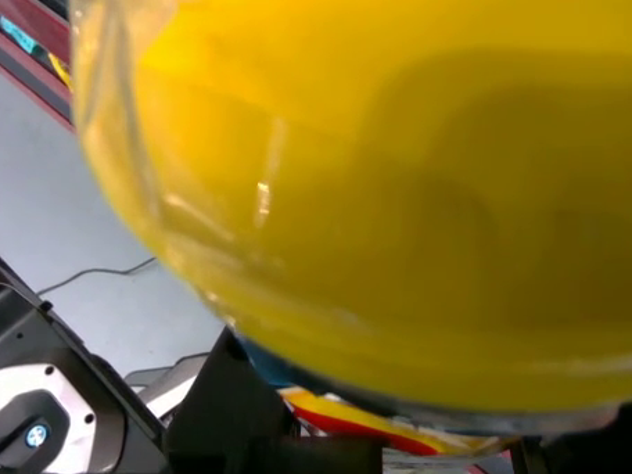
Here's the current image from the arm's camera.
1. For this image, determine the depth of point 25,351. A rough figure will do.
43 centimeters.
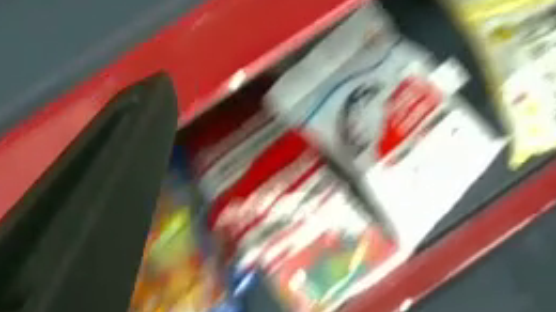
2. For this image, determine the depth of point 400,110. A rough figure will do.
68 centimeters.
